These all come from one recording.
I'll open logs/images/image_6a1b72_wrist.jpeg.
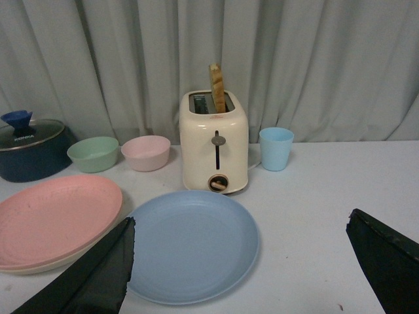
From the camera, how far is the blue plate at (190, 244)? 41.9 centimetres.
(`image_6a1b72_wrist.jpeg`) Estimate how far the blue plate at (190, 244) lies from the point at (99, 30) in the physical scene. 49.0 centimetres.
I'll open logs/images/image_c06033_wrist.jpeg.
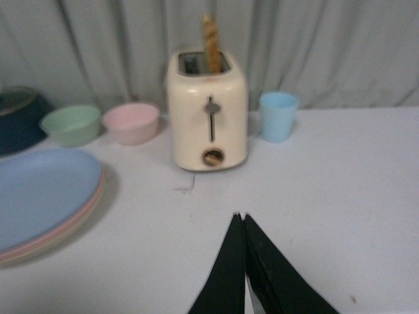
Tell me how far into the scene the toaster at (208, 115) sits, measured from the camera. 40.1 centimetres.
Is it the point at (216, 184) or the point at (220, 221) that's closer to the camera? The point at (220, 221).
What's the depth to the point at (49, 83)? 58.2 centimetres.
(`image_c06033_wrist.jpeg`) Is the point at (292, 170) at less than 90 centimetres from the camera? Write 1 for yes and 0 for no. 1
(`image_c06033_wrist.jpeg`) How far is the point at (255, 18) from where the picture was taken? 51.1 centimetres.
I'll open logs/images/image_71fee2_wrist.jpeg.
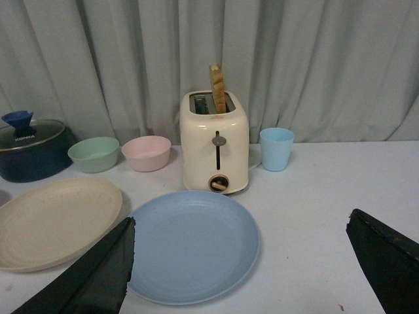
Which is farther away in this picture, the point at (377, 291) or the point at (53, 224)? The point at (53, 224).
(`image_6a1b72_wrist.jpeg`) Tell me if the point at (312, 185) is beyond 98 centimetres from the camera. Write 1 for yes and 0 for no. 0
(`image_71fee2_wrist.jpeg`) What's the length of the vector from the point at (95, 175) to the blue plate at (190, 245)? 32.9 centimetres.
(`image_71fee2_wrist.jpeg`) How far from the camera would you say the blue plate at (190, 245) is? 41.7 centimetres.
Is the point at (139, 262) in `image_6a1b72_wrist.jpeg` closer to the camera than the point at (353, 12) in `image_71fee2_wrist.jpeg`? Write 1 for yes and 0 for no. 1
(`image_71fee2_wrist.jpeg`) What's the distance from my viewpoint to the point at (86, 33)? 57.8 centimetres.
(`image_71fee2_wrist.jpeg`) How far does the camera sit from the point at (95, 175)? 61.7 centimetres.
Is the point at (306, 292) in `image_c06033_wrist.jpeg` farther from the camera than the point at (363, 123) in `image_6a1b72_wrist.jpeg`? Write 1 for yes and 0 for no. 0
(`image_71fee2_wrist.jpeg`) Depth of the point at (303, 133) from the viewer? 69.4 centimetres.
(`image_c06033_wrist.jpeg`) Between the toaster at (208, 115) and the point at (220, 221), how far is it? 16.0 centimetres.
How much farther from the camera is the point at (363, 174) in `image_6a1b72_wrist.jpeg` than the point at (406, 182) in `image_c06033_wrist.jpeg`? 14.5 centimetres.
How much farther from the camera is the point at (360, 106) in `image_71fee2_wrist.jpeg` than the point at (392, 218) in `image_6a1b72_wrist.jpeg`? 18.2 centimetres.
